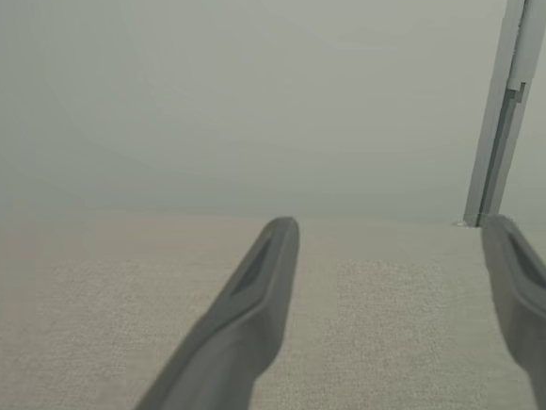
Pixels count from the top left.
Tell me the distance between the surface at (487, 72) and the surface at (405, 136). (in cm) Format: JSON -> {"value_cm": 17.0}
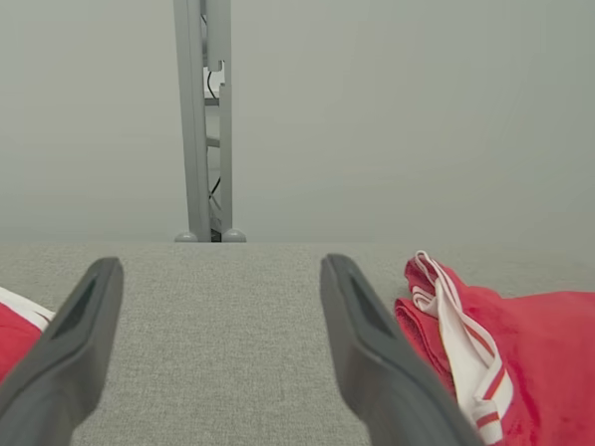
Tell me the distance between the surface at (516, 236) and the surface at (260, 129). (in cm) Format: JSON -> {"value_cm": 42.0}
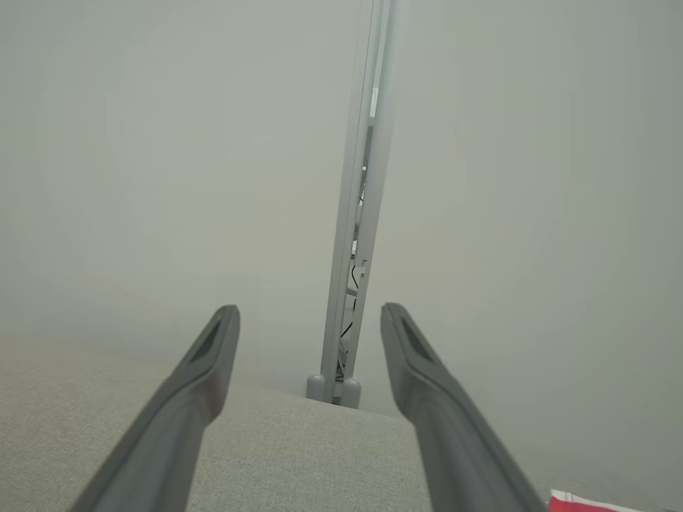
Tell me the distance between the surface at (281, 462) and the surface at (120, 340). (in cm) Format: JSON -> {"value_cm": 61.1}
